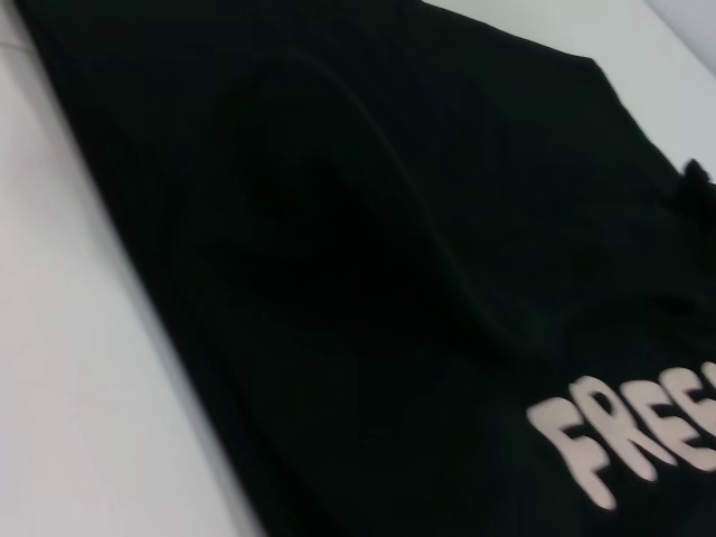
In camera coordinates, the point at x=637, y=199 has a depth of 0.492 m.
The estimated distance from the point at x=555, y=171 to the point at x=34, y=229 is 0.337 m.
Along the camera's viewing axis, the point at x=600, y=305 is 0.378 m out.
Relative to the camera, the point at x=34, y=229 sits at a depth of 0.227 m.
Measured from the camera, the point at x=510, y=232 is 0.389 m away.
The segment joining the point at x=637, y=199 and the point at x=706, y=38 has a length of 0.596 m.
